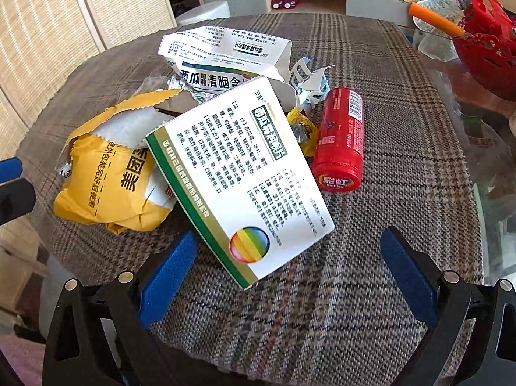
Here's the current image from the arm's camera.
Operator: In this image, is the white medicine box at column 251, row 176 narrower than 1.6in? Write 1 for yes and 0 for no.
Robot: 0
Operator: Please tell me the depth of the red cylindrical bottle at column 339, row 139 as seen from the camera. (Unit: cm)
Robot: 15.1cm
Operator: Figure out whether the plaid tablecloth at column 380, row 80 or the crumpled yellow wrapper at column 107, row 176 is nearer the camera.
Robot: the crumpled yellow wrapper
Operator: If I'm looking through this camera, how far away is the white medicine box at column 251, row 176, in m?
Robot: 0.107m
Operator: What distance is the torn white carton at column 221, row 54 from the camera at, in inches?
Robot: 8.2in
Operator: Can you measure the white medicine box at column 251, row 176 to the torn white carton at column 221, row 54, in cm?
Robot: 16.5cm
